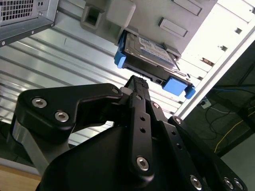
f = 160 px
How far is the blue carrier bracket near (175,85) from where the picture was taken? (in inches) I'd say 8.3 in.
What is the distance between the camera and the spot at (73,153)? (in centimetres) Somewhere near 6.3 cm.
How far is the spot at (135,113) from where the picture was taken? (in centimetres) Close to 9.6 cm.
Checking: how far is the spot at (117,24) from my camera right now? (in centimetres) About 18.5 cm.
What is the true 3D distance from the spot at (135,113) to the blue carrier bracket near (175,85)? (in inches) Straight line: 5.1 in.
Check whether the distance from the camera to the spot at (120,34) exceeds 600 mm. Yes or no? No
